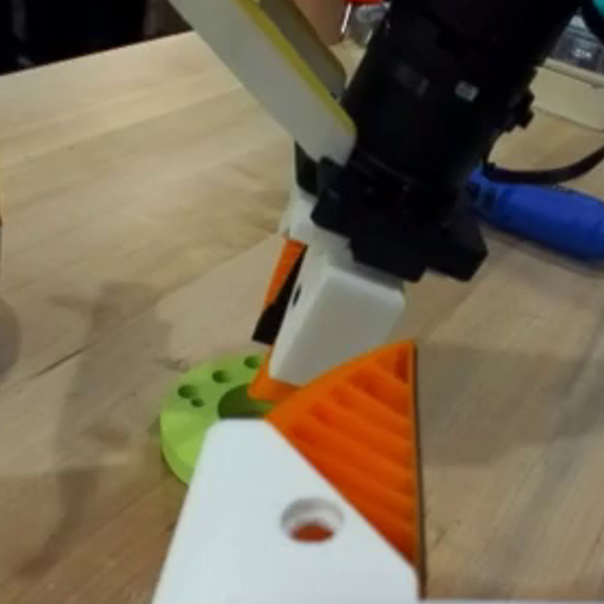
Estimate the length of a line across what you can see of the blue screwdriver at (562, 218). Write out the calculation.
Actual size: about 4.9 cm
Edges: (552, 250), (572, 190)
Size in pixels = sqrt((572 - 552)^2 + (250 - 190)^2) = 63 px
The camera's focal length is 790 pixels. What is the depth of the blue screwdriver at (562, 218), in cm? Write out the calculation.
Depth = focal length * actual size / size in pixels = 790 * 4.9 / 63 = 61.4 cm
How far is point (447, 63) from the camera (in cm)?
25.7
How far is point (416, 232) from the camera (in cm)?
28.1
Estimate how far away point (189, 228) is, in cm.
54.4
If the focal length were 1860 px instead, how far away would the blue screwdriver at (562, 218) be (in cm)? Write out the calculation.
Depth = focal length * actual size / size in pixels = 1860 * 4.9 / 63 = 144.7 cm
